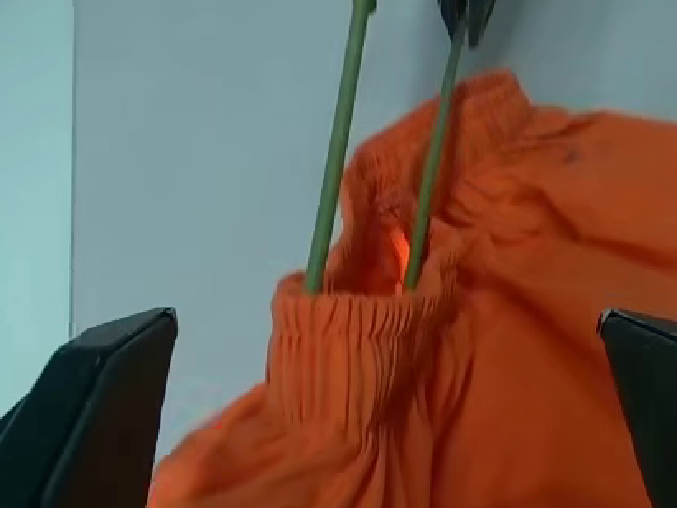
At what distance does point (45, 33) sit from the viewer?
0.543m

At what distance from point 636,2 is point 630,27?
1.6 centimetres

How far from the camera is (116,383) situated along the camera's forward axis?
0.074 meters

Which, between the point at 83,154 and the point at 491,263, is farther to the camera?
the point at 83,154

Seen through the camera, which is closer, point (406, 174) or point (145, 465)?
point (145, 465)

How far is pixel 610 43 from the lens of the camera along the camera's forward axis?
0.984 ft

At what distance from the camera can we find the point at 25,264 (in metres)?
0.399

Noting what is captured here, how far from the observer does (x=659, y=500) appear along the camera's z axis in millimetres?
87

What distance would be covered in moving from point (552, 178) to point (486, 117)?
0.040 metres

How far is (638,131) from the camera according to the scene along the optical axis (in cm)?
25.0

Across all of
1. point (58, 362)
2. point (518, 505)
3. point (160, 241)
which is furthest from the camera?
point (160, 241)

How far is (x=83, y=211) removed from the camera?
0.403 metres

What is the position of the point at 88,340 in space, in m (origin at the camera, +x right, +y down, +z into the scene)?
(-0.032, 0.011, 0.082)

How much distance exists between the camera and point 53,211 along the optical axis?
41.6 centimetres

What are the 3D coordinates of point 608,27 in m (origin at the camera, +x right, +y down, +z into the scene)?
(0.123, -0.103, 0.305)

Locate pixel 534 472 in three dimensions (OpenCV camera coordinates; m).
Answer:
(0.062, 0.070, 0.205)

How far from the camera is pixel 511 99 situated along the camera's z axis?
10.79 inches

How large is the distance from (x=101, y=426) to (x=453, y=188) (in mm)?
218

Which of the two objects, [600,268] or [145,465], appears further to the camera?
[600,268]

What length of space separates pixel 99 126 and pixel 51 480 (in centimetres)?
42.1

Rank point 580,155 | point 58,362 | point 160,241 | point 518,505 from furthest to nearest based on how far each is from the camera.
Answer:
point 160,241
point 580,155
point 518,505
point 58,362

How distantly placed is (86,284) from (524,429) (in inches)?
10.18
